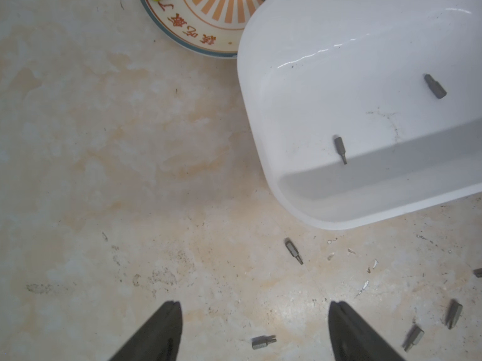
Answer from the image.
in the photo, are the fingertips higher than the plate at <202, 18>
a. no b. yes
a

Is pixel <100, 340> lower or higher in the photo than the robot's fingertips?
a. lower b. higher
a

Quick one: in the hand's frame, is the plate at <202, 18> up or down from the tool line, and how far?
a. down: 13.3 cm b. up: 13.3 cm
b

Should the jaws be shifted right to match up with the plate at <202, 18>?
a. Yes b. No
b

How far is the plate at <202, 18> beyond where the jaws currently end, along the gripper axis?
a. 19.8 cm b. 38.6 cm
a

